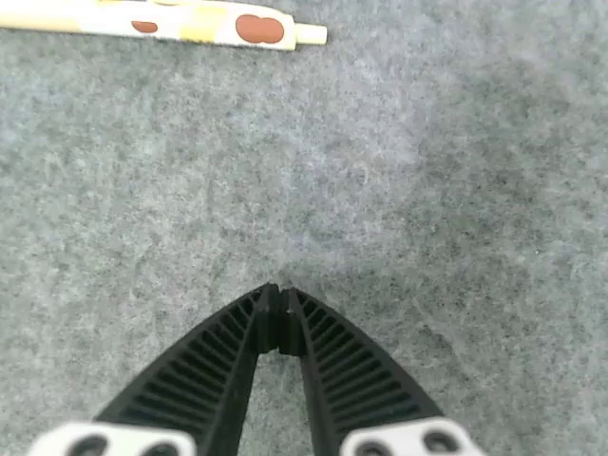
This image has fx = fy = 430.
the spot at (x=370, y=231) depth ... 14 centimeters
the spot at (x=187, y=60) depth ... 14 centimeters
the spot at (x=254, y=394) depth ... 14 centimeters
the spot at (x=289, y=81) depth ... 14 centimeters
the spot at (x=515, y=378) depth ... 14 centimeters
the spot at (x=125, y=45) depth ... 14 centimeters
